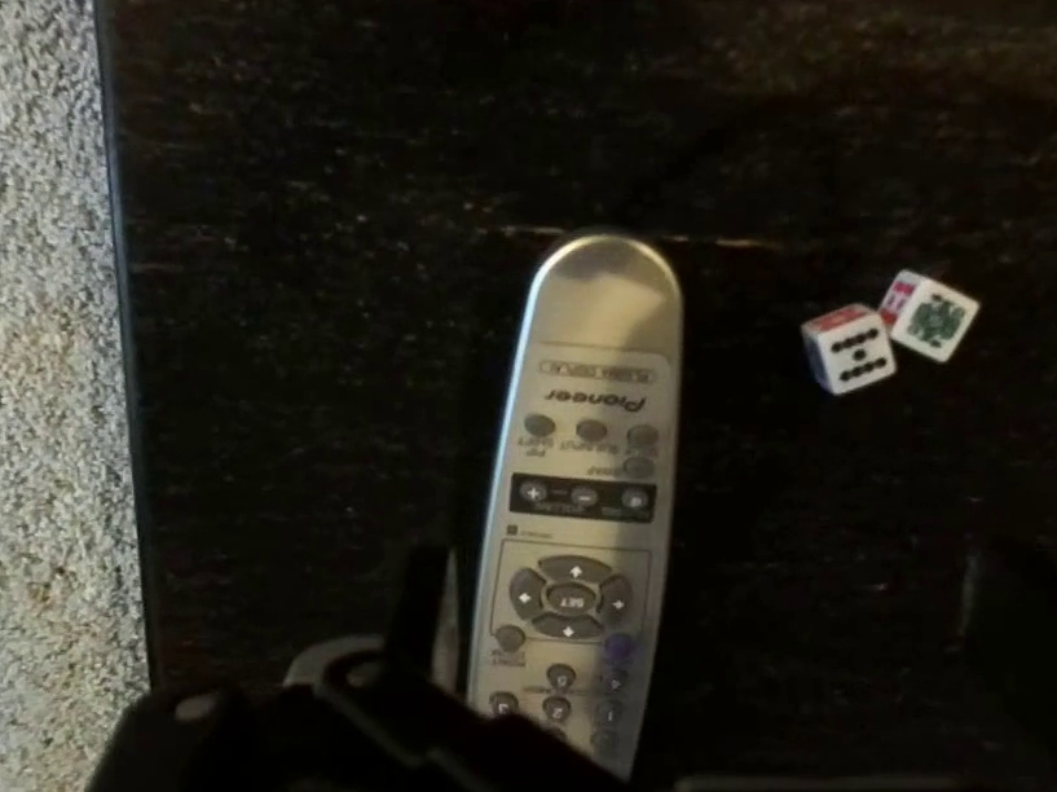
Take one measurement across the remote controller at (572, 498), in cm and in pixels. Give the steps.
Physical span ≈ 4.4 cm
Edges: (491, 488), (672, 512)
Apparent span = √((672 − 491)² + (512 − 488)²) = 183 px
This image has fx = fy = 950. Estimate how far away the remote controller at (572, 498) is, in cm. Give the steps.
Depth = focal length × physical span ÷ apparent span = 950 × 4.4 ÷ 183 = 22.8 cm
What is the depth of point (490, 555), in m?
0.236
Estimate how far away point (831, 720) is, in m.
0.281
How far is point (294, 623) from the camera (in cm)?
26.4
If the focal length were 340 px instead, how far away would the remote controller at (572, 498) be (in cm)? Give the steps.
Depth = focal length × physical span ÷ apparent span = 340 × 4.4 ÷ 183 = 8.2 cm
